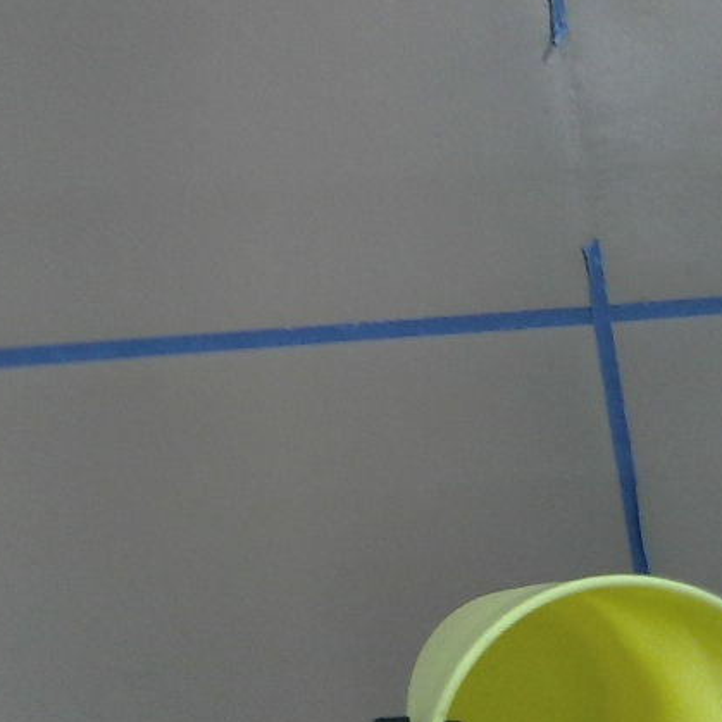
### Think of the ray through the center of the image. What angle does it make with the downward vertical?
10°

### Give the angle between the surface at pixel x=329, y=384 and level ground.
0°

